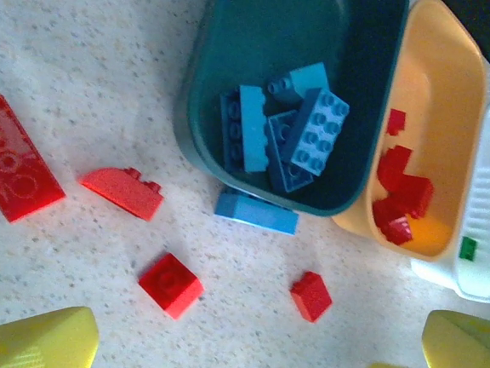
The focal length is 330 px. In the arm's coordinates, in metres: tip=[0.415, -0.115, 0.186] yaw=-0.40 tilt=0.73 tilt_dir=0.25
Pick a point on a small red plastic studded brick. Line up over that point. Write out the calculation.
Small red plastic studded brick: pixel (170, 283)
Where the gripper would land: (119, 240)
Gap right in the picture: about 0.029 m
Gap up in the picture: about -0.031 m
Picture right, in the arm's axes = (cos(yaw), sin(yaw)) = (cos(-0.40), sin(-0.40)) = (0.921, -0.389)
Picture up, in the arm's axes = (-sin(yaw), cos(yaw)) = (0.389, 0.921)
Move = gap right * picture right + gap up * picture up = 0.029 * (0.921, -0.389) + (-0.031) * (0.389, 0.921) = (0.015, -0.040) m
Target = tip + move = (0.415, -0.115) + (0.015, -0.040) = (0.430, -0.155) m
Distance to move = sqrt(0.015^2 + (-0.040)^2) = 0.043 m
Lined up before the move (within 0.02 m)? 0.043 >= 0.02, so no
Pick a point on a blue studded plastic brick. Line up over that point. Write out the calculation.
Blue studded plastic brick: pixel (316, 131)
Where the gripper would land: (119, 240)
Gap right in the picture: about 0.137 m
Gap up in the picture: about 0.082 m
Picture right, in the arm's axes = (cos(yaw), sin(yaw)) = (cos(-0.40), sin(-0.40)) = (0.921, -0.389)
Picture up, in the arm's axes = (-sin(yaw), cos(yaw)) = (0.389, 0.921)
Move = gap right * picture right + gap up * picture up = 0.137 * (0.921, -0.389) + 0.082 * (0.389, 0.921) = (0.158, 0.022) m
Target = tip + move = (0.415, -0.115) + (0.158, 0.022) = (0.573, -0.093) m
Distance to move = sqrt(0.158^2 + 0.022^2) = 0.160 m
Lined up before the move (within 0.02 m)? 0.160 >= 0.02, so no
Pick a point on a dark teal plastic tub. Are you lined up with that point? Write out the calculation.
Dark teal plastic tub: pixel (251, 42)
Where the gripper would land: (119, 240)
Gap right in the picture: about 0.106 m
Gap up in the picture: about 0.159 m
Picture right, in the arm's axes = (cos(yaw), sin(yaw)) = (cos(-0.40), sin(-0.40)) = (0.921, -0.389)
Picture up, in the arm's axes = (-sin(yaw), cos(yaw)) = (0.389, 0.921)
Move = gap right * picture right + gap up * picture up = 0.106 * (0.921, -0.389) + 0.159 * (0.389, 0.921) = (0.159, 0.105) m
Target = tip + move = (0.415, -0.115) + (0.159, 0.105) = (0.574, -0.010) m
Distance to move = sqrt(0.159^2 + 0.105^2) = 0.191 m
Lined up (within 0.02 m)? 0.191 >= 0.02, so no
